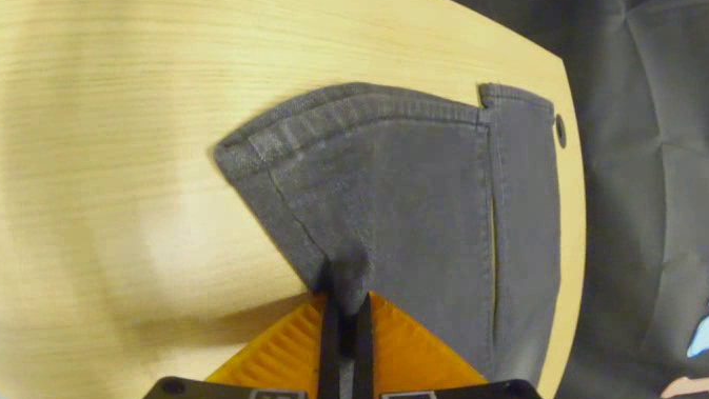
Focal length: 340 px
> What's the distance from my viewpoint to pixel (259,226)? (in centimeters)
Relative to the camera, pixel (259,226) sits at a depth of 16.3 centimeters.
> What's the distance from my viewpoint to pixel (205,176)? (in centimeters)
Relative to the camera, pixel (205,176) sits at a depth of 14.6 centimeters.
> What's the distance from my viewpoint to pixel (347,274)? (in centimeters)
Relative to the camera, pixel (347,274) sits at a depth of 17.8 centimeters.
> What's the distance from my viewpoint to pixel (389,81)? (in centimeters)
Relative to the camera, pixel (389,81) sits at a depth of 21.6 centimeters.
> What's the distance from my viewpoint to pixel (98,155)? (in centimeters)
Relative to the camera, pixel (98,155) sits at a depth of 11.3 centimeters.
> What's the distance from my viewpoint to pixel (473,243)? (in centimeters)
Relative to the camera, pixel (473,243) sits at a depth of 26.7 centimeters.
